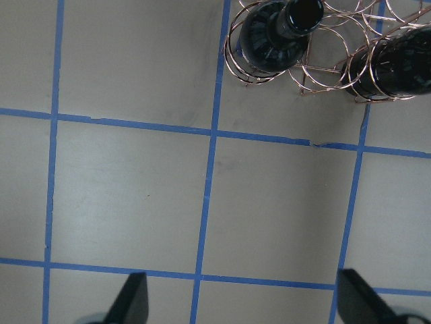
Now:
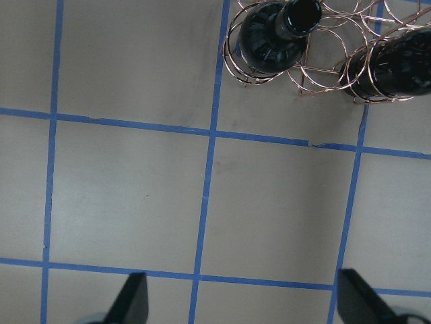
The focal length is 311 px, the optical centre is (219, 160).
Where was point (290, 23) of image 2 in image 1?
[292, 22]
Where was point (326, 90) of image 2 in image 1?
[328, 89]
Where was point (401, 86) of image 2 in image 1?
[403, 85]
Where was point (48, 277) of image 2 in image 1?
[50, 277]
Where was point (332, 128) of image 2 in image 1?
[333, 127]
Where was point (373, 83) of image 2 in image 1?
[374, 82]
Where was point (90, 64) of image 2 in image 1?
[91, 64]
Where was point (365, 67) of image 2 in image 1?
[366, 66]
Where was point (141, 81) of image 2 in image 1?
[142, 81]
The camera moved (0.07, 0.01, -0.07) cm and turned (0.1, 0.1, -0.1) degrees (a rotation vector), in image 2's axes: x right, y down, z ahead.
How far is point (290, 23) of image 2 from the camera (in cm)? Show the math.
In image 1: (292, 22)
Lens distortion: small
Corrected for the turn = (292, 22) rotated by (-0.1, -0.1, 0.1) degrees = (292, 23)
Shift in x = 292 - 290 = 2 px, too small to triangulate
Estimated depth: about 22.7 cm
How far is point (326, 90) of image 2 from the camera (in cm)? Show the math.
In image 1: (328, 89)
Lens distortion: small
Corrected for the turn = (328, 89) rotated by (-0.1, -0.1, 0.1) degrees = (327, 90)
Shift in x = 327 - 326 = 1 px, too small to triangulate
Estimated depth: about 42.6 cm
